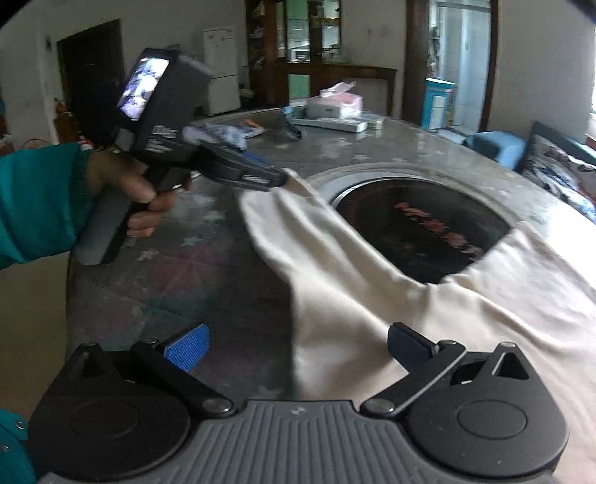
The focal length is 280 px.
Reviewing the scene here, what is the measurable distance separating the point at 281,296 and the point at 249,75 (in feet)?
15.901

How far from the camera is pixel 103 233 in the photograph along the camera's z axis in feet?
0.639

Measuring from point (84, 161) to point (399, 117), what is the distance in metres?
2.720

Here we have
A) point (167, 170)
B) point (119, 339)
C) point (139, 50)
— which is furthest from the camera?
point (139, 50)

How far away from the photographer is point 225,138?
0.377 meters

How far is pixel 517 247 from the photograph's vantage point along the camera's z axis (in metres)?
0.232

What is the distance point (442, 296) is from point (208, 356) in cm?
16.8

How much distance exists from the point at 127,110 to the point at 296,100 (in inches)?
156.56

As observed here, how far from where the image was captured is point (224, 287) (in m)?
0.210

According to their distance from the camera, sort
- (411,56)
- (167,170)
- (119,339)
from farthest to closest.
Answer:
1. (411,56)
2. (167,170)
3. (119,339)

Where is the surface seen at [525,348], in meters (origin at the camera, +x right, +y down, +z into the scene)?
(0.169, 0.067, 0.144)

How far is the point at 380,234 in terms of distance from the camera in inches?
10.36

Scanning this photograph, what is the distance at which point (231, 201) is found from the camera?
1.013 ft

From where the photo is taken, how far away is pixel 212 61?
321.2 centimetres

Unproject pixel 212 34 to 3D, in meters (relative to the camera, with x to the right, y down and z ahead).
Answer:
(-1.239, -3.266, 2.926)

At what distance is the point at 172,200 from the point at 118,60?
4.490 metres

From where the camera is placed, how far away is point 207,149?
192 millimetres

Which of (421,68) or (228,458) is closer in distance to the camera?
(228,458)

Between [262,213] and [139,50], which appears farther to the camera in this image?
[139,50]

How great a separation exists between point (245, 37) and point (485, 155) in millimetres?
4381

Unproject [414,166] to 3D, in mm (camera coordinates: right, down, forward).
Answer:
(183, -143, 390)

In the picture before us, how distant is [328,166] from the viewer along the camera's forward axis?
1.250ft

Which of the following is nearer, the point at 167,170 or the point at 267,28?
the point at 167,170
